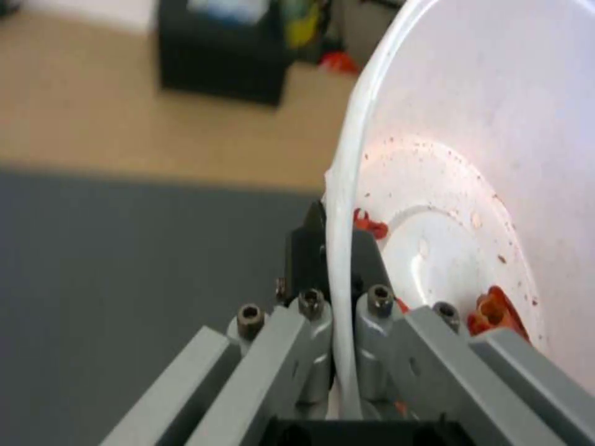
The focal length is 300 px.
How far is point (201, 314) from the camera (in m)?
0.351
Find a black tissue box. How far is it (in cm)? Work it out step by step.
Pixel: (209, 54)
Endpoints: (158, 51), (288, 53)
Size in pixels = √((288 - 158)² + (53 - 51)²) = 130 px
True size ≈ 19.8 cm
Distance = focal length · true size / size in pixels = 300 · 19.8 / 130 = 45.7 cm
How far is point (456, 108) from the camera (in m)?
0.197
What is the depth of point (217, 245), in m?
0.397
